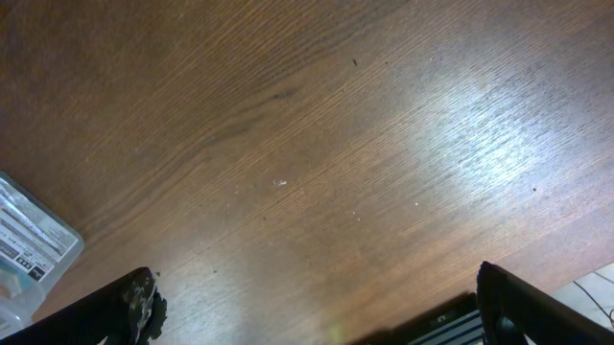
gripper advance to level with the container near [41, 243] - 0.143 meters
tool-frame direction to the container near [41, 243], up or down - down
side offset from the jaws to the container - 0.228 meters to the left
